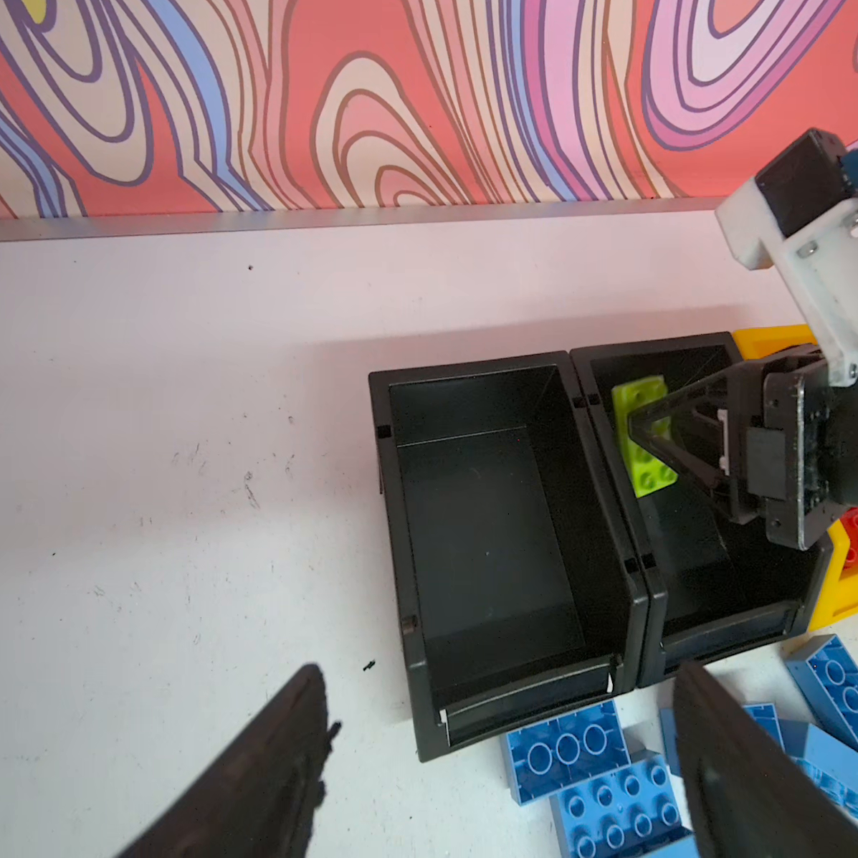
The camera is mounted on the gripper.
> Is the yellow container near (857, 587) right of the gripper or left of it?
Right
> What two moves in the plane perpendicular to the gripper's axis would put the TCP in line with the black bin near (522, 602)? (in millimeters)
Right by 17mm / down by 144mm
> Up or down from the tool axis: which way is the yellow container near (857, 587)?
Down
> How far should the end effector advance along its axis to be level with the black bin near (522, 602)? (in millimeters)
161mm
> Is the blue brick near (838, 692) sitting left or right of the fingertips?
Right
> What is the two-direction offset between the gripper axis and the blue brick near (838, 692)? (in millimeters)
Right by 214mm / down by 190mm
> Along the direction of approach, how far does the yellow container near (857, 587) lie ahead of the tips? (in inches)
6.6in
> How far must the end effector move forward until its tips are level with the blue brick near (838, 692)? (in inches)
5.3in
